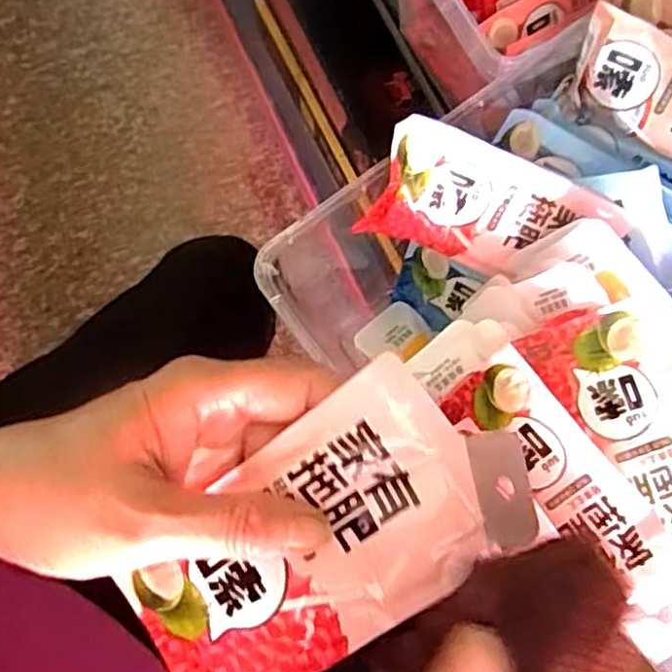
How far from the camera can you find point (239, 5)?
1.15 meters

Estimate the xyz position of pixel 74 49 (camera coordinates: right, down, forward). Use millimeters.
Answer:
(-428, -473, 1137)

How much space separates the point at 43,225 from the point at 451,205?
87.2 cm

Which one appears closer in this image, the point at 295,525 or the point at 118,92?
the point at 295,525

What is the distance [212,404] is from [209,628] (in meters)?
0.08

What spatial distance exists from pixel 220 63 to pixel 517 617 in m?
1.12

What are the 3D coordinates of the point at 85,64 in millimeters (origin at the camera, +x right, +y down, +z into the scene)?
(-407, -444, 1127)

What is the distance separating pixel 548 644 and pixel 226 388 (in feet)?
0.40

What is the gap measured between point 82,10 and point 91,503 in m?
1.17

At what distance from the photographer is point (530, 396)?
1.066 feet

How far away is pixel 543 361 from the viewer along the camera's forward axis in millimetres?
345

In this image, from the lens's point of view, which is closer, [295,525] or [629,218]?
[295,525]

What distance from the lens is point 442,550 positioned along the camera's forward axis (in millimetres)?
220

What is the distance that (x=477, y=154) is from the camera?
338 millimetres

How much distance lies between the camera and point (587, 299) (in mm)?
339

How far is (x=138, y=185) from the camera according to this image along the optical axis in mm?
1079

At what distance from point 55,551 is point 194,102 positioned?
1021 millimetres

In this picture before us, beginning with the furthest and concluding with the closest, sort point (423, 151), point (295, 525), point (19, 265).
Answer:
point (19, 265)
point (423, 151)
point (295, 525)

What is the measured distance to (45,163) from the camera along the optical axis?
109.9cm

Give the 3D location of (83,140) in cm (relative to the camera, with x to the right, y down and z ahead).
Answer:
(-39.9, -31.2, 110.4)

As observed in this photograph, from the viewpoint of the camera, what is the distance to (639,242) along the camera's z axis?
1.159 feet

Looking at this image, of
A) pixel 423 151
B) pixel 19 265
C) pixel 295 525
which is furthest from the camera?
pixel 19 265

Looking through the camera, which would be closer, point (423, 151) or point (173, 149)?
point (423, 151)
